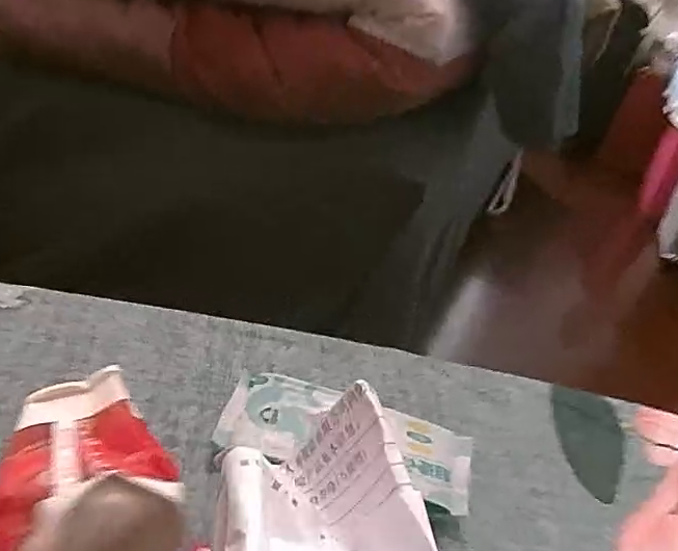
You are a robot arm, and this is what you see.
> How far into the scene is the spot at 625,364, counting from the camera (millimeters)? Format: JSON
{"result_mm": 1405}
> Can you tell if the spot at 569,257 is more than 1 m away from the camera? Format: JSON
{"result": true}
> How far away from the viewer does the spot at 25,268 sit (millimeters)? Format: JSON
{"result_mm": 612}
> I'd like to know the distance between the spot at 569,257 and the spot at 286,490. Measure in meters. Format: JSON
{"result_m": 1.787}
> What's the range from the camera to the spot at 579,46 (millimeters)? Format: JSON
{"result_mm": 458}
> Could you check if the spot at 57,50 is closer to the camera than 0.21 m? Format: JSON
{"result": false}
